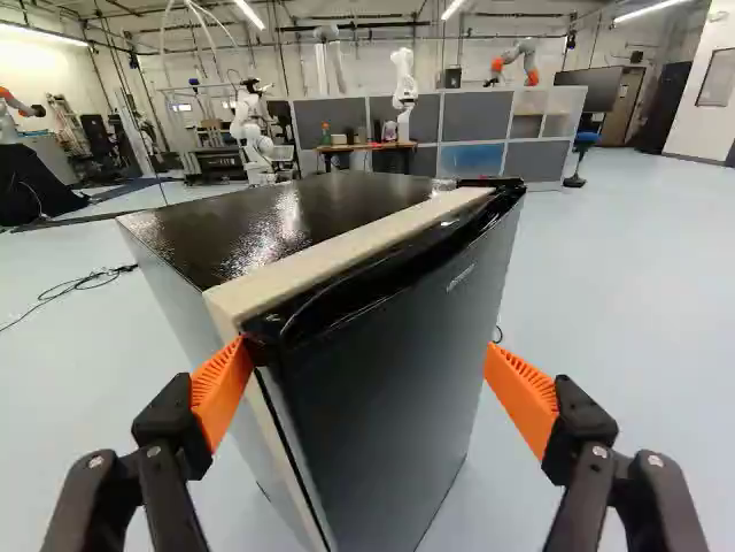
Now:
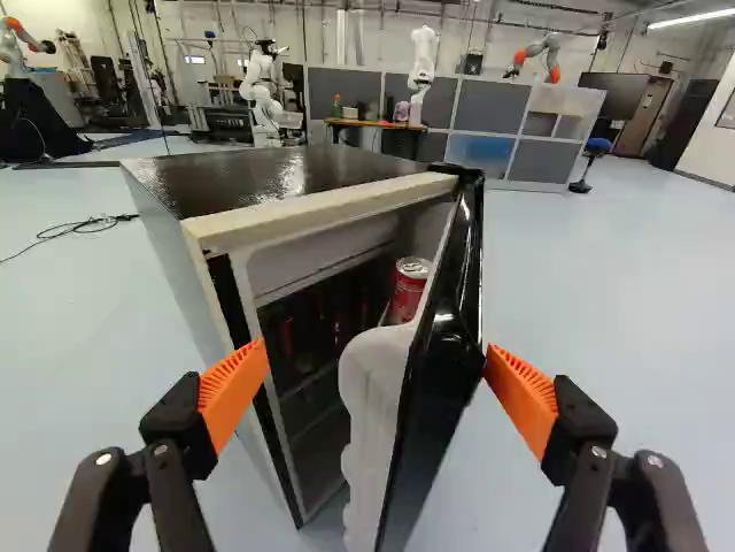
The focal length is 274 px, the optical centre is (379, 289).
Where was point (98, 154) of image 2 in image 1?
[94, 208]
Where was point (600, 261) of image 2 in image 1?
[613, 254]
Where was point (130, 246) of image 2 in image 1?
[132, 298]
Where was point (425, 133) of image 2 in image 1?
[415, 149]
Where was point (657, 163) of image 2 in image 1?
[643, 149]
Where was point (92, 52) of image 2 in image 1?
[81, 111]
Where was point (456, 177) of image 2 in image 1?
[492, 190]
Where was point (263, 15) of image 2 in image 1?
[244, 58]
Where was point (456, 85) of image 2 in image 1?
[439, 100]
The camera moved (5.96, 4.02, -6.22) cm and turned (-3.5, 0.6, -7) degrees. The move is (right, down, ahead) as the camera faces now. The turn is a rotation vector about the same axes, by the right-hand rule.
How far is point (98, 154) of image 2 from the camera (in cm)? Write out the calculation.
In image 1: (94, 208)
Lens distortion: too large to triangulate
Depth by eye ≈ 381.1 cm
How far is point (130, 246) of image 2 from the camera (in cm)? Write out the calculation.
In image 1: (132, 298)
Lens distortion: small
With the camera's turn undone = (132, 298) rotated by (3.5, -0.6, 7) degrees = (128, 251)
Parallax in y = 251 - 246 = 5 px, too small to triangulate
Depth by eye ≈ 174.2 cm
